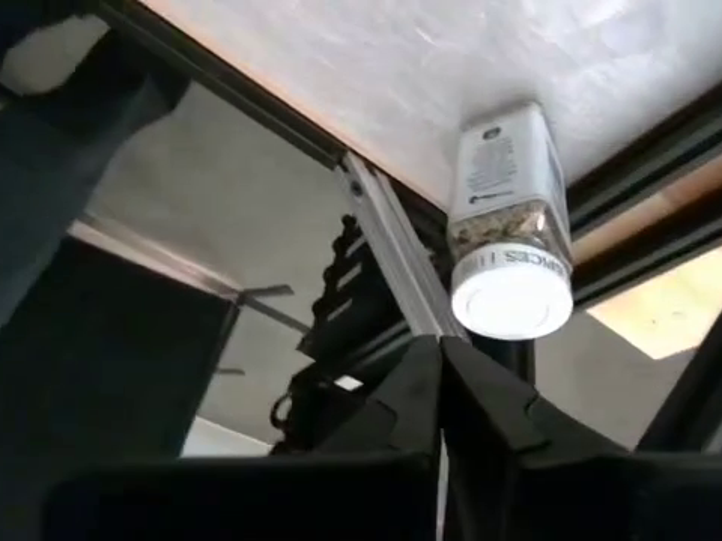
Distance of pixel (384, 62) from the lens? 23.5 cm
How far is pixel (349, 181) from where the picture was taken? 28.4 cm
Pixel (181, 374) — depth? 190.5 cm
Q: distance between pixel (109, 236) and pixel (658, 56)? 188.4 cm
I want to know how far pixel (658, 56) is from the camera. 20.5 cm
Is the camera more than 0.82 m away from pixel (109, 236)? yes
